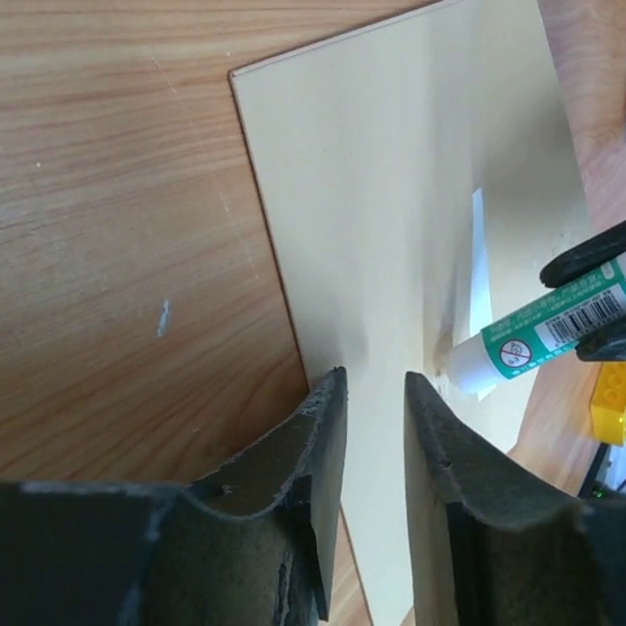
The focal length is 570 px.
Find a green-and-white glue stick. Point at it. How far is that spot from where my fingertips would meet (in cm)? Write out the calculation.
Where the fingertips would meet: at (373, 384), depth ≈ 14.9 cm
Green-and-white glue stick: at (561, 327), depth ≈ 17.0 cm
Ahead = object depth - fingertip depth = 17.0 - 14.9 = 2.1 cm
Right of the fingertips ≈ 5.6 cm
Down from the fingertips ≈ -1.5 cm
Distance = sqrt(ahead^2 + right^2 + down^2) = sqrt(2.1^2 + 5.6^2 + (-1.5)^2) = 6.2 cm
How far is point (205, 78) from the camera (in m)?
0.099
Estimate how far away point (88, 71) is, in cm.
8.2
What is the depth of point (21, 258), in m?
0.080
